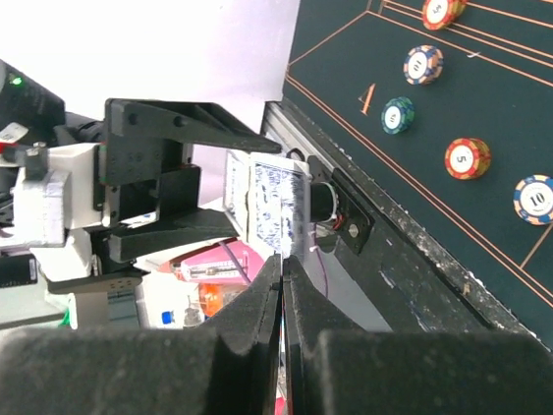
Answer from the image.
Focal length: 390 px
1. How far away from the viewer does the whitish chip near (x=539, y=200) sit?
31.3 centimeters
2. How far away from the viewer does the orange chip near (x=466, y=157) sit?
37.2 centimeters
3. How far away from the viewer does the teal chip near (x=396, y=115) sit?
46.1 centimeters
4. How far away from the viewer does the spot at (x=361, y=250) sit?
57.7 centimeters
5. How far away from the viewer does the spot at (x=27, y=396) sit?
3.1 centimeters
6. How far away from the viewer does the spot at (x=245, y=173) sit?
28.2 centimeters
